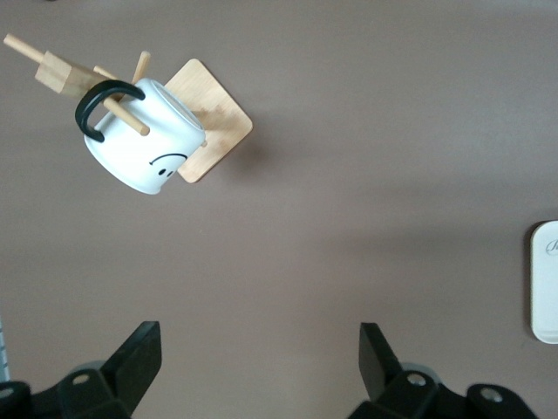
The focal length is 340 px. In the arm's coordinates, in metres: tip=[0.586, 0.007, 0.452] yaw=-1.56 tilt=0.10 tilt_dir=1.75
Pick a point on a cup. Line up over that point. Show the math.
Cup: at (144, 161)
Where the gripper would land: (301, 220)
Error right in the image ≈ -0.138 m
Error up in the image ≈ 0.096 m
Image right, in the arm's axes = (cos(yaw), sin(yaw)) = (cos(-1.56), sin(-1.56)) = (0.011, -1.000)
Image up, in the arm's axes = (-sin(yaw), cos(yaw)) = (1.000, 0.011)
Move = error right × image right + error up × image up = -0.138 × (0.011, -1.000) + 0.096 × (1.000, 0.011) = (0.094, 0.139) m
Target = tip + move = (0.586, 0.007) + (0.094, 0.139) = (0.680, 0.146) m
Distance to move = √(0.094² + 0.139²) = 0.168 m
Lined up before the move (within 0.02 m)? 0.168 ≥ 0.02, so no
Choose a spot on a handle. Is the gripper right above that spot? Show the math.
Handle: at (107, 87)
Where the gripper would land: (301, 220)
Error right in the image ≈ -0.153 m
Error up in the image ≈ 0.161 m
Image right, in the arm's axes = (cos(yaw), sin(yaw)) = (cos(-1.56), sin(-1.56)) = (0.011, -1.000)
Image up, in the arm's axes = (-sin(yaw), cos(yaw)) = (1.000, 0.011)
Move = error right × image right + error up × image up = -0.153 × (0.011, -1.000) + 0.161 × (1.000, 0.011) = (0.159, 0.155) m
Target = tip + move = (0.586, 0.007) + (0.159, 0.155) = (0.745, 0.162) m
Distance to move = √(0.159² + 0.155²) = 0.222 m
Lined up (within 0.02 m)? 0.222 ≥ 0.02, so no
